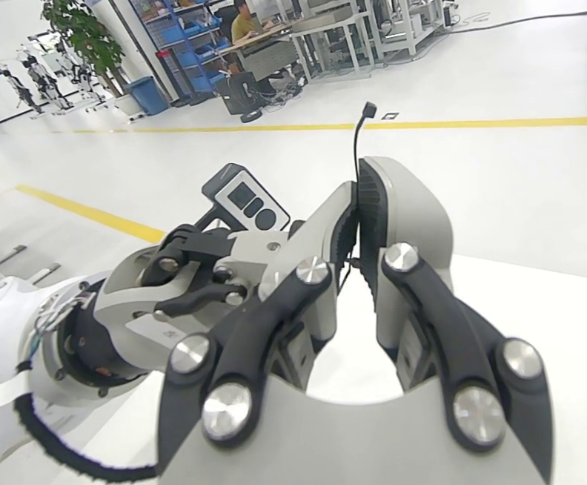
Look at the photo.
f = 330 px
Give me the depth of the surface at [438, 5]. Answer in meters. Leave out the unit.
3.30
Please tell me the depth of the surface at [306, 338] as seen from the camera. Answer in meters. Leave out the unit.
0.09
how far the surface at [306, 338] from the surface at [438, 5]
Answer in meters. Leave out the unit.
4.66
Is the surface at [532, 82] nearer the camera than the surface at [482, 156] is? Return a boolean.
False
